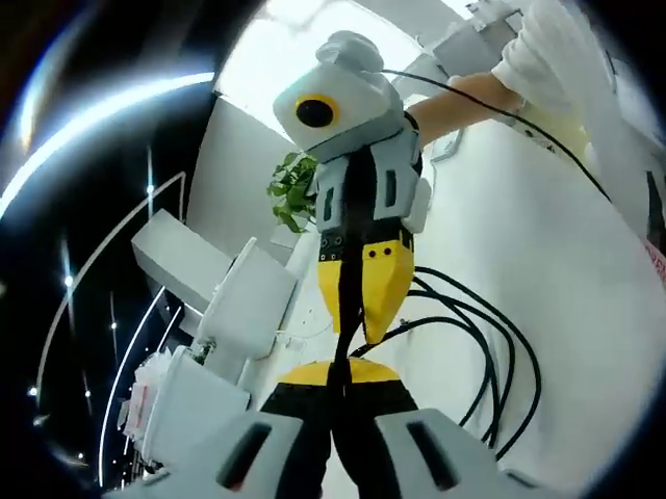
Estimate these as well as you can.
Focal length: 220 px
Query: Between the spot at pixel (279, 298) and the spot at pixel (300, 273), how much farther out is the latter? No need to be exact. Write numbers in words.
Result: Thirteen centimetres.
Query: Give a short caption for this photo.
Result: Yellow-tipped grippers and black cable over white table
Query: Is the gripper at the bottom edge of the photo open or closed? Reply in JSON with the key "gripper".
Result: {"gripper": "closed"}
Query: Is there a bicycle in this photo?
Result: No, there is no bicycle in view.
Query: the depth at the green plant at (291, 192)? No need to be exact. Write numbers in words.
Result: Eighty-two centimetres.
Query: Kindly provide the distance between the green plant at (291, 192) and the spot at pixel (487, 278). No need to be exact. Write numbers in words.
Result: Seventy-six centimetres.
